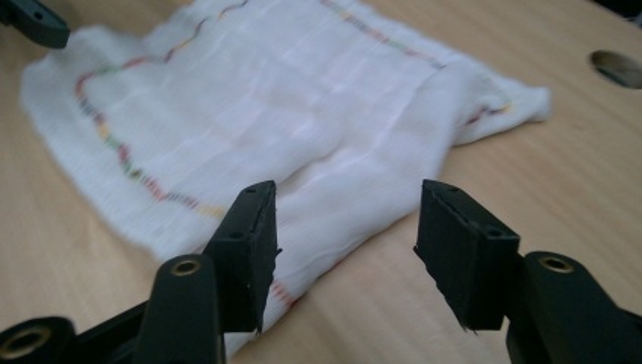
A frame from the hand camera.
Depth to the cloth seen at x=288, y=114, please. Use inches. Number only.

8.0

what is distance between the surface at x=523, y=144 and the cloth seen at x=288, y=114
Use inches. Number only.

6.2

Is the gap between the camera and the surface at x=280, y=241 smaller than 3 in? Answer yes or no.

No.

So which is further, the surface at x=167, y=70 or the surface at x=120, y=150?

surface at x=167, y=70

